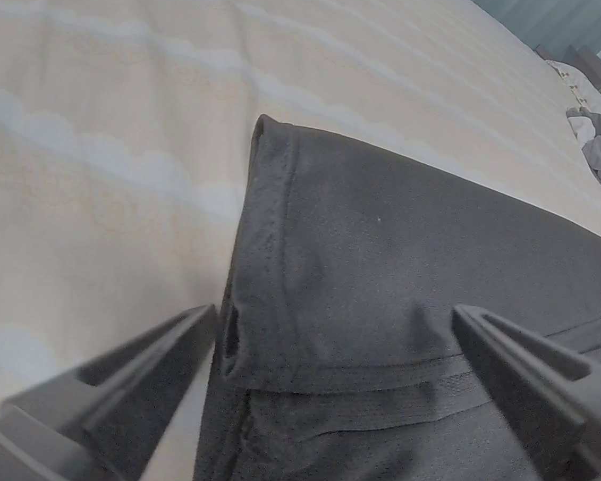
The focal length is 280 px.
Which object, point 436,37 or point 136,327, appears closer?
point 136,327

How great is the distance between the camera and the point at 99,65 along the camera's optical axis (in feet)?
0.330

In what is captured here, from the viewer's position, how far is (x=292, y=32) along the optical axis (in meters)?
0.160

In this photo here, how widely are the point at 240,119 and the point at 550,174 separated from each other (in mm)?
345

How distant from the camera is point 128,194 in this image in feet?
0.306

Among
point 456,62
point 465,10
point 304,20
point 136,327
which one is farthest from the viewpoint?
point 465,10

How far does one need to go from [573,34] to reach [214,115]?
2.101 meters

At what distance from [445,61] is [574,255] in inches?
9.92

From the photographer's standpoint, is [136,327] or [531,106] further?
[531,106]

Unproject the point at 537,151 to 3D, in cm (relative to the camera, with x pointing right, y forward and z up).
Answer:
(28.9, 25.1, 9.6)

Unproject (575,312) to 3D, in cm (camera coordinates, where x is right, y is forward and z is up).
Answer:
(21.4, 15.8, -7.2)

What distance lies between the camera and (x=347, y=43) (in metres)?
0.180

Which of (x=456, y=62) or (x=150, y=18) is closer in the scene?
(x=150, y=18)

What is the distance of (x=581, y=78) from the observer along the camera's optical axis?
0.718m

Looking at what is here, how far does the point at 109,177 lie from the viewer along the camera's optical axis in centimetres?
9.2

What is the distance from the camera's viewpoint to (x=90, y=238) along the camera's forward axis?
0.084 m

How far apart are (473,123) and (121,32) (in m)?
0.280

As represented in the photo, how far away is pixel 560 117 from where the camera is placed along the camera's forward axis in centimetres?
40.1

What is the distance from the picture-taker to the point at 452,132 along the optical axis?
186 mm

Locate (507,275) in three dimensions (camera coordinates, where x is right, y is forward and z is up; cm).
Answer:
(12.3, 14.2, -2.7)

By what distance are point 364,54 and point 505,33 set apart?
0.997 metres

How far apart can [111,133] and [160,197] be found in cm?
3.6

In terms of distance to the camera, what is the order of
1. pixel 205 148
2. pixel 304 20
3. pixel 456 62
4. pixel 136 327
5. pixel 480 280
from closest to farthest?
pixel 136 327, pixel 205 148, pixel 480 280, pixel 304 20, pixel 456 62
